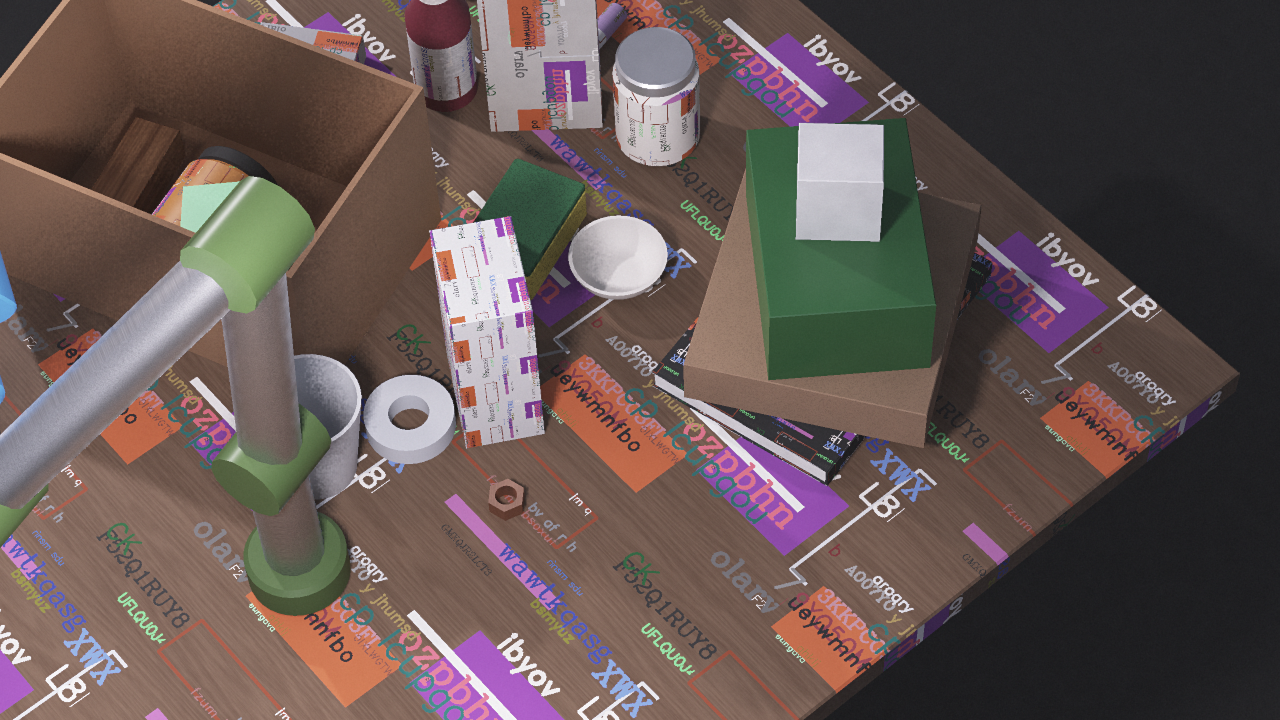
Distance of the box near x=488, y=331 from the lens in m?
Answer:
Approx. 2.17 m
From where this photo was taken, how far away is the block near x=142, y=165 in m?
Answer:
Approx. 2.41 m
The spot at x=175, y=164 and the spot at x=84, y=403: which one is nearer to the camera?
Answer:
The spot at x=84, y=403
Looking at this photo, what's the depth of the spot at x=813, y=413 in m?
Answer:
Approx. 2.26 m
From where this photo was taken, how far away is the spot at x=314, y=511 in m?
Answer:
Approx. 2.15 m
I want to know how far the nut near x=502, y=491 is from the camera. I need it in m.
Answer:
Approx. 2.26 m
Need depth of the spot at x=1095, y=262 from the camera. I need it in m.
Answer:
Approx. 2.38 m
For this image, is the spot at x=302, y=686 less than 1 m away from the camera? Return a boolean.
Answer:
False
